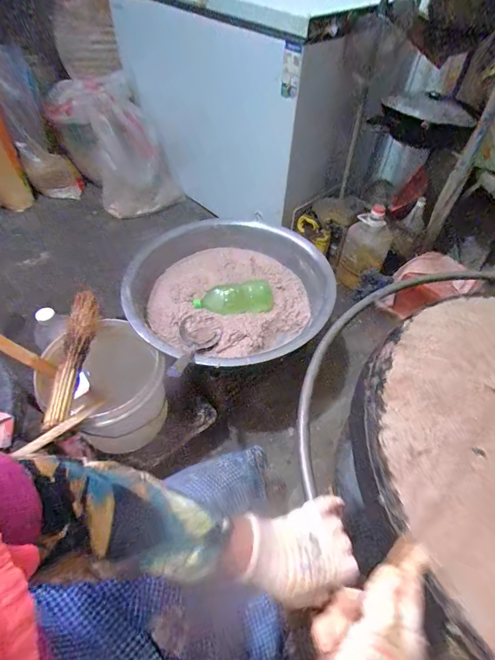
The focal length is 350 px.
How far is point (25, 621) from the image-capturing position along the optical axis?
0.541 ft

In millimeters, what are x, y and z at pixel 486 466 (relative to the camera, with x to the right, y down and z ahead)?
(326, 186, 475)

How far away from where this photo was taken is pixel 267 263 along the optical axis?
41.86 inches

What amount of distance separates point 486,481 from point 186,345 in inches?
25.51

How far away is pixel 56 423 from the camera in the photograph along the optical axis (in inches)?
25.44

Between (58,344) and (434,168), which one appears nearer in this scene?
(58,344)

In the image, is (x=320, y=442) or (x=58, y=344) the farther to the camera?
(x=320, y=442)

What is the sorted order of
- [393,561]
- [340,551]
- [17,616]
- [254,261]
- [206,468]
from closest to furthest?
[17,616] → [393,561] → [340,551] → [206,468] → [254,261]

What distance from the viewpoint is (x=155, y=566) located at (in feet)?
1.12

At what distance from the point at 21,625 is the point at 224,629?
397mm

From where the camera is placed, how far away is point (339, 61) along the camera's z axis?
1.03 meters

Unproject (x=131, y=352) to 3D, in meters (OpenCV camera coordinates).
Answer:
(-0.327, 0.063, 0.980)

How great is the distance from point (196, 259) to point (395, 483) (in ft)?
2.77

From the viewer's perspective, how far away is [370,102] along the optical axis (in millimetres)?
1143

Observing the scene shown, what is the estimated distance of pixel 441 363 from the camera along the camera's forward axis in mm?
576

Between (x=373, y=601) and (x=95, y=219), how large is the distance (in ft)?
8.05

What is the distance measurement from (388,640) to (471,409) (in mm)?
349

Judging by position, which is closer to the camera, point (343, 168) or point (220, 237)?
point (220, 237)

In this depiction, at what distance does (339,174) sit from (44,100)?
1875mm

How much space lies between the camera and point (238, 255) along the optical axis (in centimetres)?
108.9

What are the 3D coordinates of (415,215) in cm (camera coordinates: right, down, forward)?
(60.8, -41.2, 126.0)

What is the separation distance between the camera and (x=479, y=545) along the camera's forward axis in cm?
42.1

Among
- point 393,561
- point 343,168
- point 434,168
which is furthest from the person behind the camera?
point 343,168
